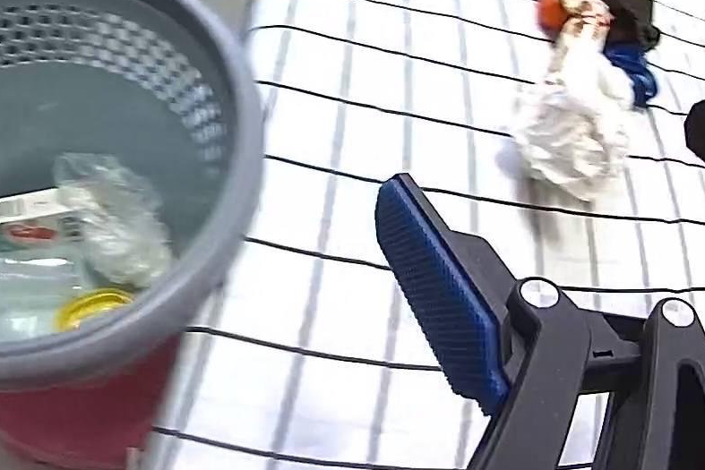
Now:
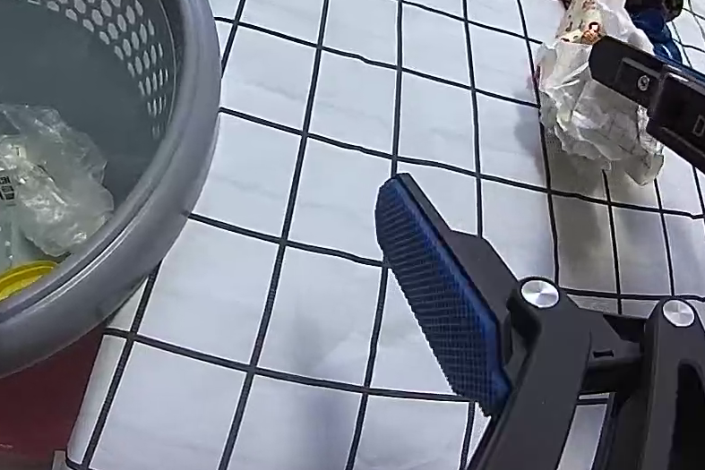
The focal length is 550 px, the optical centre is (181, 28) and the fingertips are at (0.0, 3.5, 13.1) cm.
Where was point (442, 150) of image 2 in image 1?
[445, 179]
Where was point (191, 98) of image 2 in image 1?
[244, 149]
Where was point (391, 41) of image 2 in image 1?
[402, 92]
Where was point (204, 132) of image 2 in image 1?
[255, 174]
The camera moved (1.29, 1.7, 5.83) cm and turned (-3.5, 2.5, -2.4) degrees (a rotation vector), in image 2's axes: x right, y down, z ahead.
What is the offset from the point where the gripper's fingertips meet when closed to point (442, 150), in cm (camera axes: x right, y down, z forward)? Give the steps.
Same point in image 1: (445, 179)
Lens distortion: too large to triangulate
Estimated depth ≈ 20.7 cm
Right of the camera ≈ 10.9 cm
Down from the camera ≈ 5.1 cm
Offset = (right, down, depth) − fingertips = (10.9, 5.1, 20.7) − (0.0, 3.5, 13.1) = (10.9, 1.6, 7.6) cm
Between the fingers? no
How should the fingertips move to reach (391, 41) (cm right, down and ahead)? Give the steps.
Same point in image 1: (402, 92)
Lens distortion: too large to triangulate
Estimated depth ≈ 24.7 cm
Right of the camera ≈ 10.0 cm
Down from the camera ≈ 0.6 cm
Offset = (right, down, depth) − fingertips = (10.0, 0.6, 24.7) − (0.0, 3.5, 13.1) = (10.0, -2.9, 11.6) cm
Between the fingers? no
